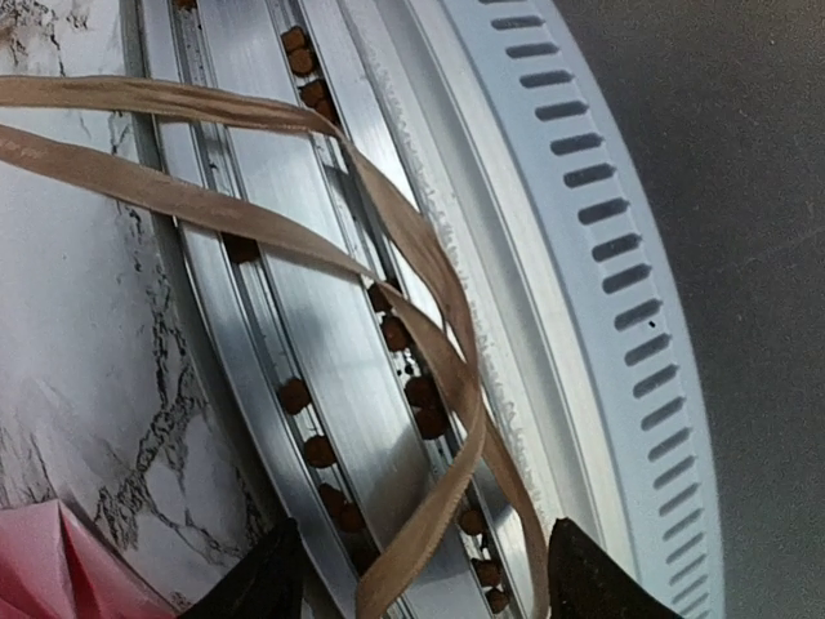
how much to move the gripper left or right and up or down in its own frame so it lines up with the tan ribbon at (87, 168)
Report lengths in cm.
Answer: Left by 9.1 centimetres and up by 8.7 centimetres
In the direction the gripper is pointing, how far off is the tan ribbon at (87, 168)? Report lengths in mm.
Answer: 34 millimetres
